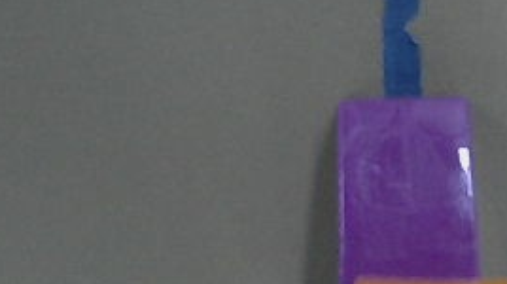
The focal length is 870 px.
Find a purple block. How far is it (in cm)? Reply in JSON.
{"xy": [409, 228], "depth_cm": 19.6}
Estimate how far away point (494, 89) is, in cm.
22.5
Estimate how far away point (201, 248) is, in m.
0.226
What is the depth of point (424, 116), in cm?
20.1
